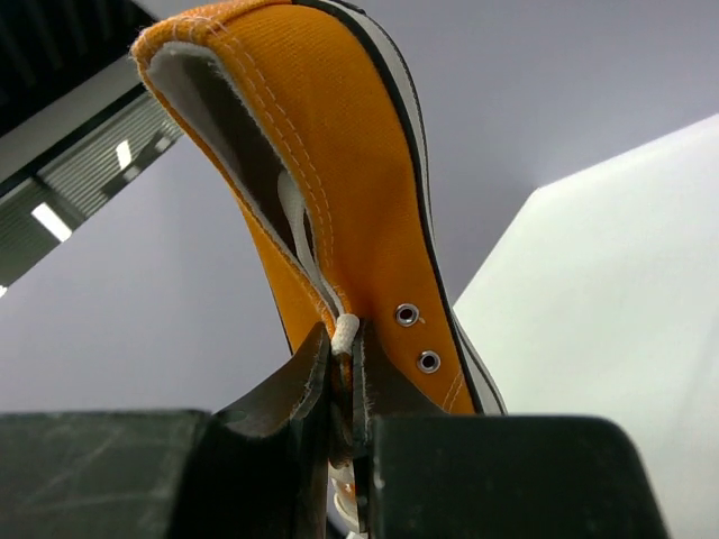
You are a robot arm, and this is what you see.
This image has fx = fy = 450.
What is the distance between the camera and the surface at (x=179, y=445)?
32 millimeters
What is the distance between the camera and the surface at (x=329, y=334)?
130 millimeters
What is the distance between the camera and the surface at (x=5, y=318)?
531 millimeters
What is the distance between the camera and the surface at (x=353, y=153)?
113 millimeters
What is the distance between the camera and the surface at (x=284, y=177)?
123 millimeters
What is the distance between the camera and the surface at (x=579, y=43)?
413 millimeters
